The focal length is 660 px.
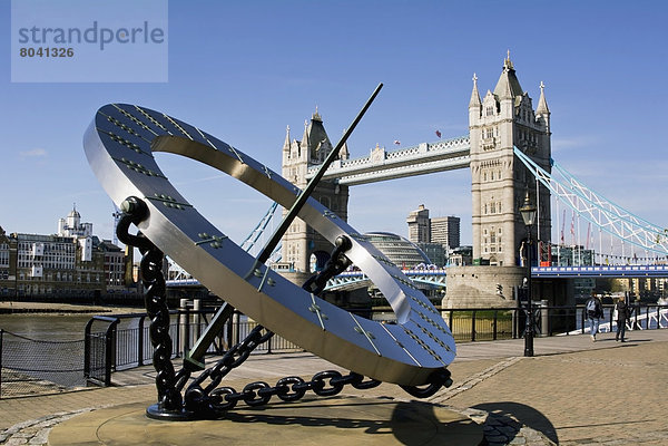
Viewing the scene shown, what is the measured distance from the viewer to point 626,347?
13930mm

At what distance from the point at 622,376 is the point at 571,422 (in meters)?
3.56

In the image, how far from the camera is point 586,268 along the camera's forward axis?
43.1 metres

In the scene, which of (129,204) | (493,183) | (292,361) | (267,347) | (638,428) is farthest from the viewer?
(493,183)

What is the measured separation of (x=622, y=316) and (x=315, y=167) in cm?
6091

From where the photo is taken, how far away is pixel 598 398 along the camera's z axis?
756 centimetres

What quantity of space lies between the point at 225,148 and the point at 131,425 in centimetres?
312

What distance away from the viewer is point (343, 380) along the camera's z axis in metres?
5.08

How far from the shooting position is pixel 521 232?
5097 cm

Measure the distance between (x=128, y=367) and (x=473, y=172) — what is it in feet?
153

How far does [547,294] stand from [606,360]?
38.5m

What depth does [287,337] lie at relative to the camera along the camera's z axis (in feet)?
14.1

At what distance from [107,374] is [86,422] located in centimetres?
287

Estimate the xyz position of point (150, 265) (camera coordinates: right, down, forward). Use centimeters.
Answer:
(-149, 35, 536)

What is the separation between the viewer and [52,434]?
16.6ft

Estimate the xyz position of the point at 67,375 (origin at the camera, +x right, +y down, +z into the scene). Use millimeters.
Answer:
(-4189, 2388, 10352)

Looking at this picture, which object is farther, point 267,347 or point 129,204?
point 267,347

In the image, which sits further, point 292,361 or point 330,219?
point 292,361

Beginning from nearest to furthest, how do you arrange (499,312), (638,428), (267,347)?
(638,428) < (267,347) < (499,312)

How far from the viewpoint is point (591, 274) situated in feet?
141

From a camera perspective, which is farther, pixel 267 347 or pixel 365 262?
pixel 267 347

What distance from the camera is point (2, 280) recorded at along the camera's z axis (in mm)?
79000

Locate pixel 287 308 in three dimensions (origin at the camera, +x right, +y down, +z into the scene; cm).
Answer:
(-30, 55, 429)
